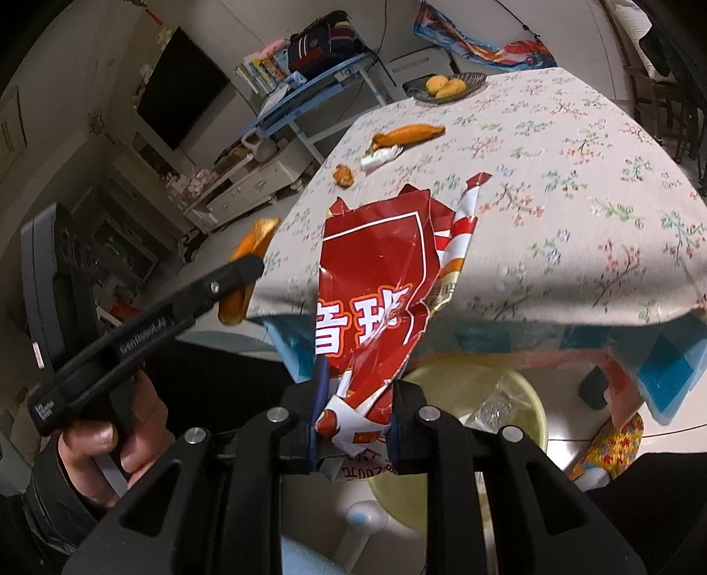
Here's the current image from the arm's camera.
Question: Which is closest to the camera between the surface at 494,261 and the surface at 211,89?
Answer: The surface at 494,261

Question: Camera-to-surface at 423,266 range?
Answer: 9.3 cm

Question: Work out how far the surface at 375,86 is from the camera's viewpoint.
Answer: 106.9 cm

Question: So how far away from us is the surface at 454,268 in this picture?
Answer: 8.8 cm

